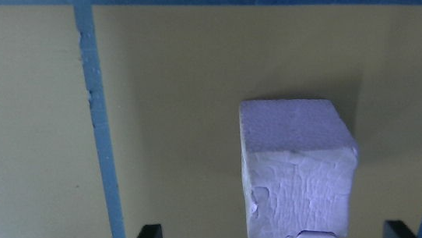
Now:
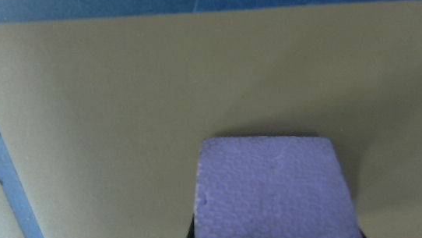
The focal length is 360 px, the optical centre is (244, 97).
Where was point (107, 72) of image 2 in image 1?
[189, 44]
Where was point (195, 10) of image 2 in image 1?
[256, 3]
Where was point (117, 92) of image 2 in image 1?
[193, 59]
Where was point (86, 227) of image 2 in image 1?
[151, 167]
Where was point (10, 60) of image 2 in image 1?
[123, 31]
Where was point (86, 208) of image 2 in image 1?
[154, 151]
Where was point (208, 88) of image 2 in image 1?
[257, 60]
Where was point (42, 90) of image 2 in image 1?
[140, 55]
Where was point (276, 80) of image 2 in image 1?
[305, 57]
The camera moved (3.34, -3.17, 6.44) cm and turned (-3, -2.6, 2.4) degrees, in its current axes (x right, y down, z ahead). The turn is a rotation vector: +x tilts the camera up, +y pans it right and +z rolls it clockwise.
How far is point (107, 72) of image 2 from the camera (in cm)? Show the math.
Same point in image 1: (189, 44)
Lens distortion: small
Corrected for the turn = (189, 44) rotated by (3, 2.6, -2.4) degrees = (203, 27)
Parallax in x = 203 - 107 = 96 px
Pixels from centre = 203 - 244 = -41 px
Depth = (focal length × move right - pixels from centre × move ahead) / parallax = (360 × 3.34 - (-41) × 6.44) / 96 = (1202.4 - (-264.04)) / 96 = 1466.44 / 96 = 15.3 cm
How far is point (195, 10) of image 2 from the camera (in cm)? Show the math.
Same point in image 1: (256, 3)
Lens distortion: small
Corrected for the turn = (256, 3) rotated by (3, 2.6, -2.4) degrees = (268, -18)
Parallax in x = 268 - 195 = 73 px
Pixels from centre = 268 - 244 = 24 px
Depth = (focal length × move right - pixels from centre × move ahead) / parallax = (360 × 3.34 - 24 × 6.44) / 73 = (1202.4 - 154.56) / 73 = 1047.84 / 73 = 14.4 cm
